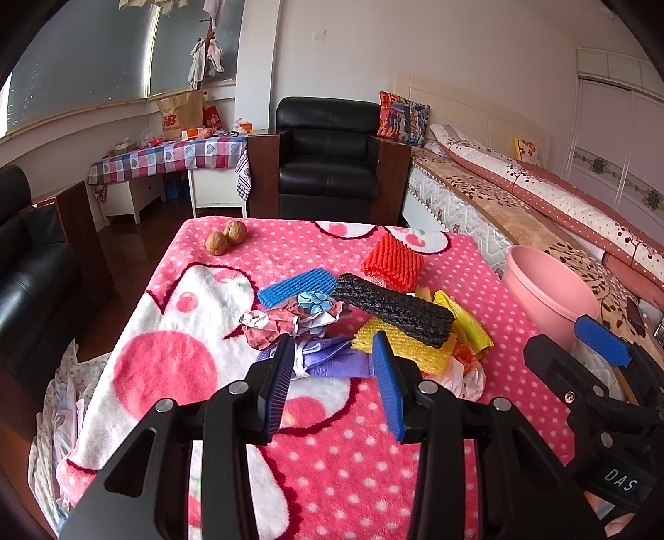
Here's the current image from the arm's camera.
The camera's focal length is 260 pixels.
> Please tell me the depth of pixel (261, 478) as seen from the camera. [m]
approx. 0.127 m
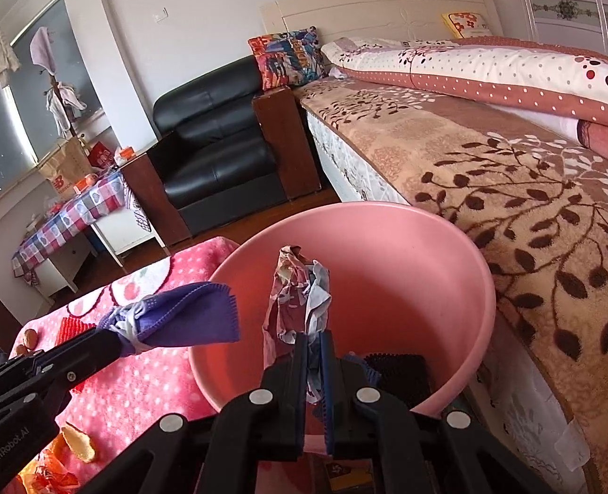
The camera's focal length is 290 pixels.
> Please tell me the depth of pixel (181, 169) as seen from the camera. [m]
approx. 1.334 m
